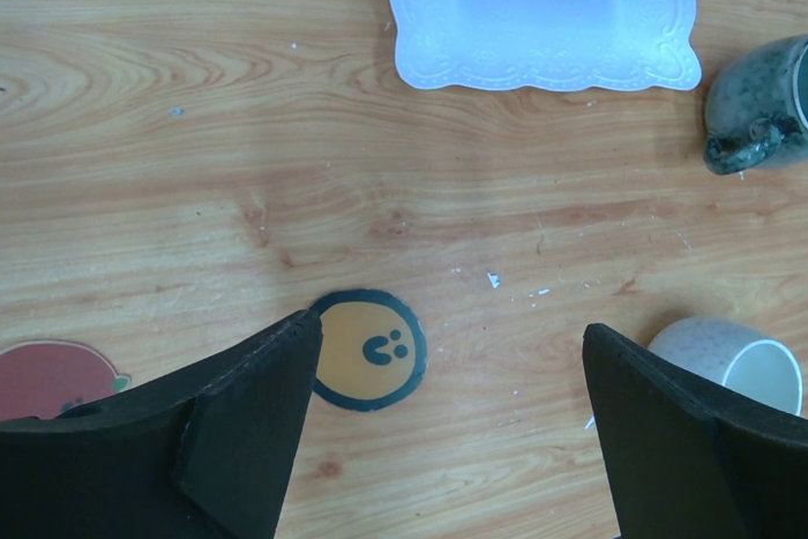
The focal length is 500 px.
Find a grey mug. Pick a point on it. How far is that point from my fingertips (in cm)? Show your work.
Where the fingertips would meet: pixel (450, 329), depth: about 14.9 cm
Grey mug: pixel (788, 95), depth: about 34.0 cm
Forward = object depth - fingertip depth = 34.0 - 14.9 = 19.1 cm
Right of the fingertips: about 23.3 cm
Down from the fingertips: about -13.7 cm
Distance = sqrt(forward^2 + right^2 + down^2) = sqrt(19.1^2 + 23.3^2 + (-13.7)^2) = 33.1 cm
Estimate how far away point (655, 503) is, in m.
0.094
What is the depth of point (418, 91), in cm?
34.7
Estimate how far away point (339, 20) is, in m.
0.329
